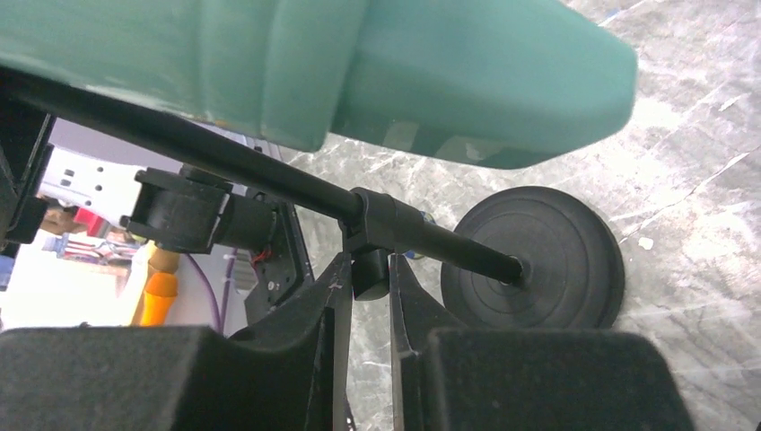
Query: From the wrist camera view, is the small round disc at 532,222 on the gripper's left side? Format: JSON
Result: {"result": false}
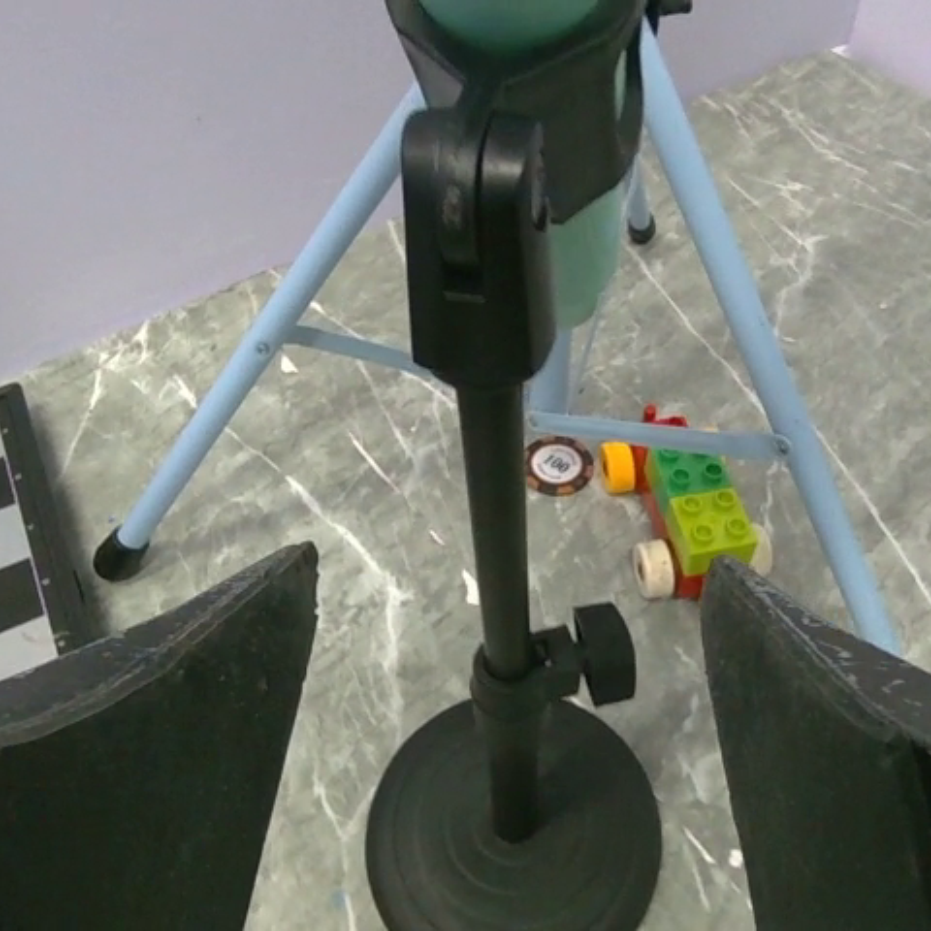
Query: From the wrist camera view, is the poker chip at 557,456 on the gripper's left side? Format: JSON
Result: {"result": false}
